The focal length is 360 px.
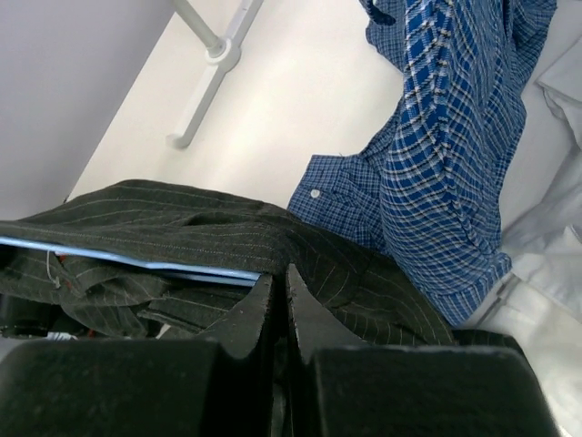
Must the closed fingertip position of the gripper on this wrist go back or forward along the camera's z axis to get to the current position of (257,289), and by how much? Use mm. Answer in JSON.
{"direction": "back", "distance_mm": 36}

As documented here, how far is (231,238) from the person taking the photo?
16.5cm

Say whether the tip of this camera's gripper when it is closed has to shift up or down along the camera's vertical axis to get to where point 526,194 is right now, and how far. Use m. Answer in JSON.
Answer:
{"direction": "up", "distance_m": 0.048}

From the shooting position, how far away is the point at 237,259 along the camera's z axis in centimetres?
14.8

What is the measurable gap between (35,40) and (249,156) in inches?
18.55

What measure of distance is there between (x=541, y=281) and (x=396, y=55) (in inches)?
12.99

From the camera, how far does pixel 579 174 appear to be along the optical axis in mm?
323

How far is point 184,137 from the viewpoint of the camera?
596 millimetres

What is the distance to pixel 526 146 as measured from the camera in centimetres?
37.5

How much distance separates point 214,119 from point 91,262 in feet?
1.418

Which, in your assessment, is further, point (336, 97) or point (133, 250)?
point (336, 97)

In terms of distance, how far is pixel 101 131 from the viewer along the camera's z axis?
2.595 feet

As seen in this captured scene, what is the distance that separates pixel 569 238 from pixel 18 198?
2.899 feet

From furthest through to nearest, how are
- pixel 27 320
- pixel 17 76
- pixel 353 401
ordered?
pixel 17 76
pixel 27 320
pixel 353 401

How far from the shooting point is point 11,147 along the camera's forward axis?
2.198ft

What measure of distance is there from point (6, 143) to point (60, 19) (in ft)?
0.828

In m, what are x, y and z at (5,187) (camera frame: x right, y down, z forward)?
(-0.558, -0.067, 0.687)

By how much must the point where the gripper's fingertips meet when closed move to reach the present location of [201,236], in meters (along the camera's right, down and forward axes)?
(-0.040, -0.013, 0.024)

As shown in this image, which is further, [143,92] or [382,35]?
[143,92]

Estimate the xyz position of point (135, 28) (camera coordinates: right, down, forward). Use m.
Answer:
(-0.337, -0.420, 0.767)

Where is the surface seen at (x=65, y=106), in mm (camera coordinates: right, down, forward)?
(-458, -234, 715)

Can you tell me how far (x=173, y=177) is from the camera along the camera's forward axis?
23.64 inches

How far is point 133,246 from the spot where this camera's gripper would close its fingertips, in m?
0.075

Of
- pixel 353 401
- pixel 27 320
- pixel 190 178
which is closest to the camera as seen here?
pixel 353 401

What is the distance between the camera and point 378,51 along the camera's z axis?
0.492m

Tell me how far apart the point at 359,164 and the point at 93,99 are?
62.8 centimetres
